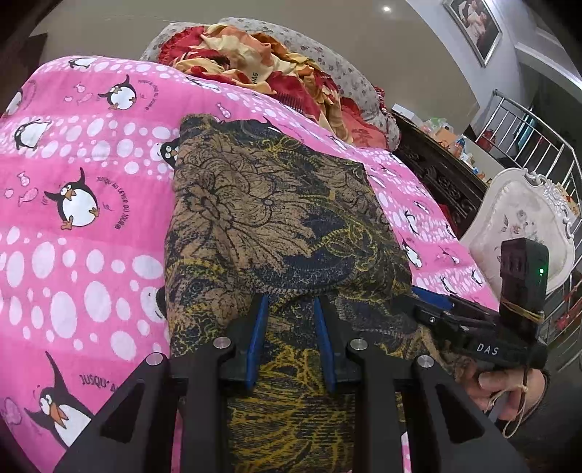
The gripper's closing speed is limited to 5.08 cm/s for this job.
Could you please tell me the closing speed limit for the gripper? 5.08 cm/s
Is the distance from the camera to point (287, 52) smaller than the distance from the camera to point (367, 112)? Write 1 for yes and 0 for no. 1
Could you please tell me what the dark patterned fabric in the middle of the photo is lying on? It is lying on a bed covered with a pink sheet.
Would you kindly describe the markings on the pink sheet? The pink sheet has white spots and black-and-white penguins on it.
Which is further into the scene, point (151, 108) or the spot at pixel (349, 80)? The spot at pixel (349, 80)
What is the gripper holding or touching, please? The dark patterned fabric
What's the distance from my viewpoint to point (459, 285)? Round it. 0.35 m
